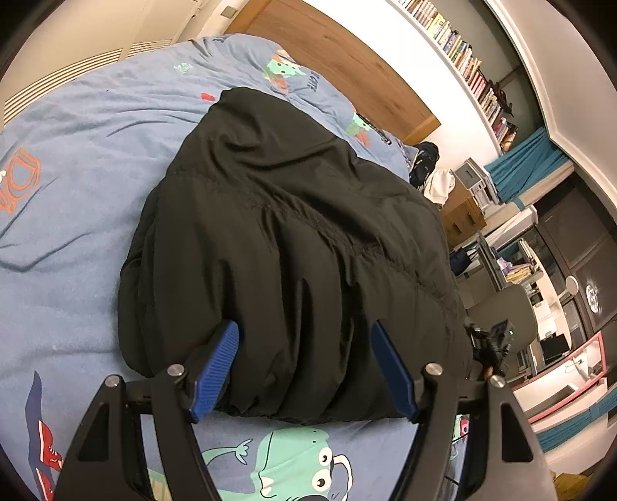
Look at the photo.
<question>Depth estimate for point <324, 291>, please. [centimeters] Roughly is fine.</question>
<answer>14 centimeters, roughly.</answer>
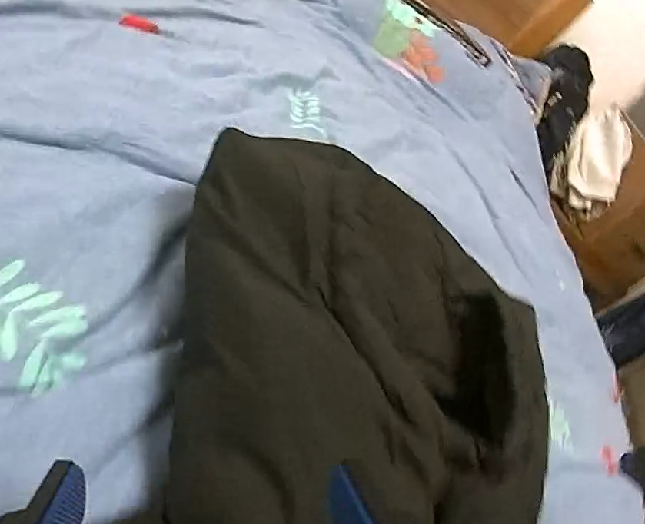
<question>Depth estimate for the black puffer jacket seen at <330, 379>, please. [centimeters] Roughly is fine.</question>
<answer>19 centimeters, roughly.</answer>
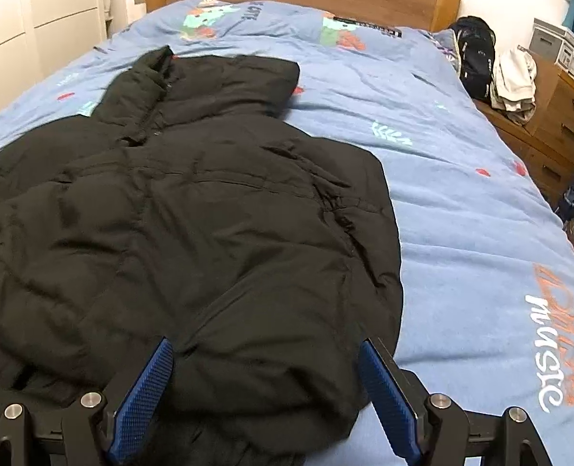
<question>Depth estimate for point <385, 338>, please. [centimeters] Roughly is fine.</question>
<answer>14 centimeters, roughly.</answer>
